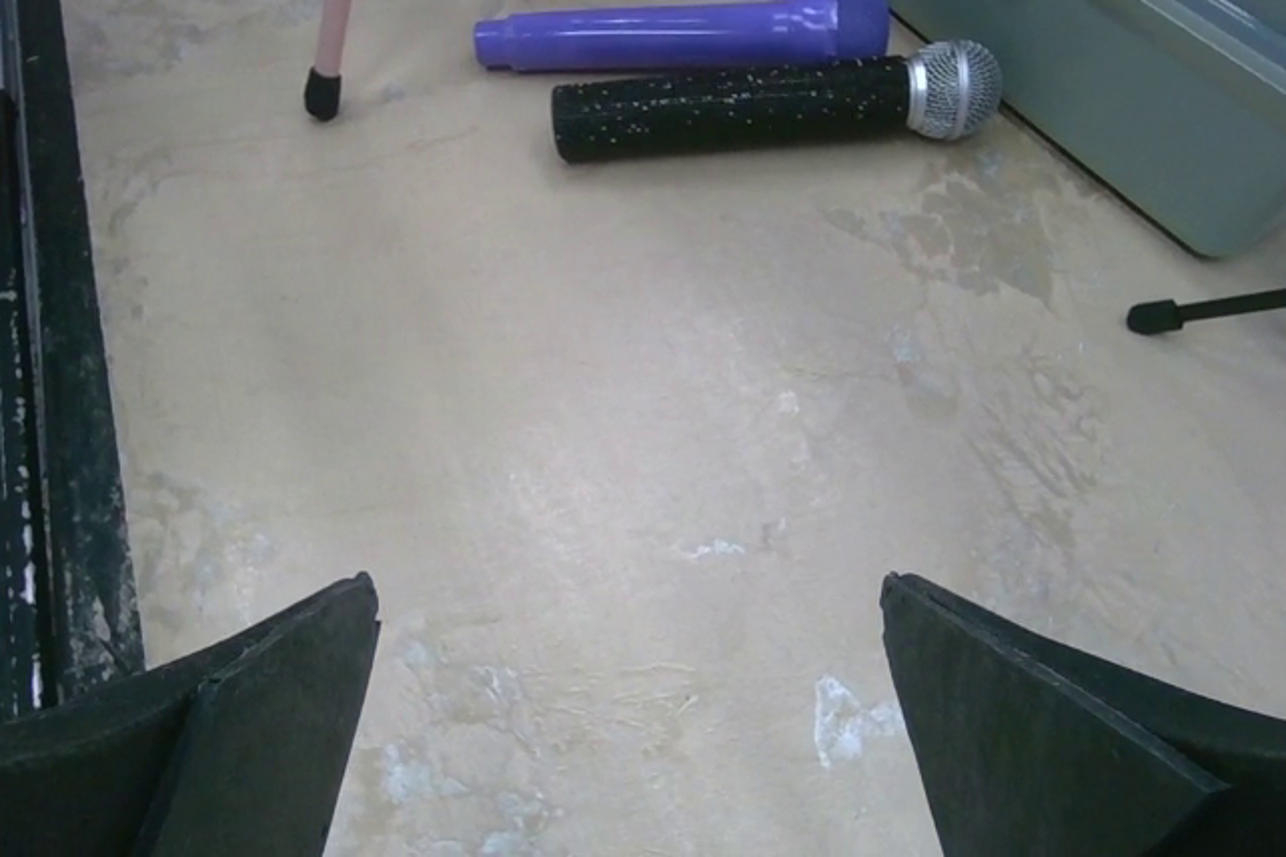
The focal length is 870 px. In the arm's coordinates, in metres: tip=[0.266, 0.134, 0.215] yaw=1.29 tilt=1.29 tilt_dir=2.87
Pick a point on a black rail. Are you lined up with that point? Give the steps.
Black rail: at (59, 297)
Spot straight below the gripper: (655, 775)
Offset right in the image: about -0.308 m
Offset up in the image: about 0.234 m
Image right, in the arm's axes = (cos(yaw), sin(yaw)) = (cos(1.29), sin(1.29)) = (0.277, 0.961)
Image up, in the arm's axes = (-sin(yaw), cos(yaw)) = (-0.961, 0.277)
Move = offset right * image right + offset up * image up = -0.308 * (0.277, 0.961) + 0.234 * (-0.961, 0.277) = (-0.310, -0.231) m
Goal = tip + move = (0.266, 0.134) + (-0.310, -0.231) = (-0.044, -0.097) m
Distance to move = sqrt((-0.310)^2 + (-0.231)^2) = 0.387 m
Lined up (within 0.02 m)? 0.387 >= 0.02, so no
